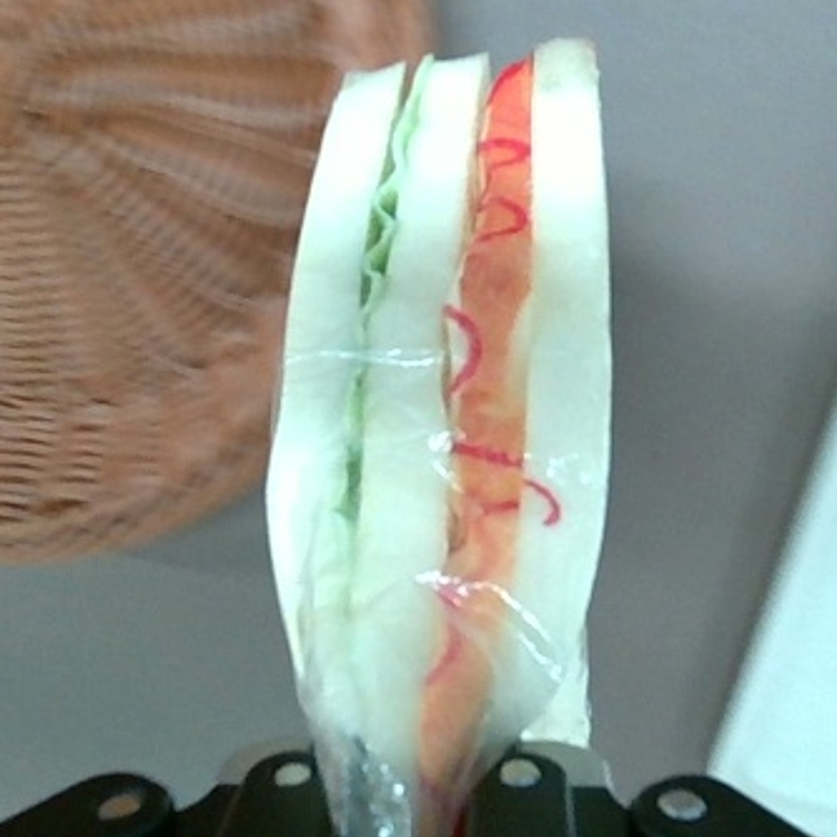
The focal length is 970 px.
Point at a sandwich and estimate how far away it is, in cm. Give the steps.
Pixel: (444, 502)
Opposite edges: (269, 507), (605, 507)
Apparent span = 605 - 269 = 336 px
Physical span ≈ 4.7 cm
Distance from the camera = focal length × physical span / apparent span = 970 × 4.7 / 336 = 13.6 cm
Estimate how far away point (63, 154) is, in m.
0.307
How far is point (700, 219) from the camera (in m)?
0.311
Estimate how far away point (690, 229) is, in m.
0.312
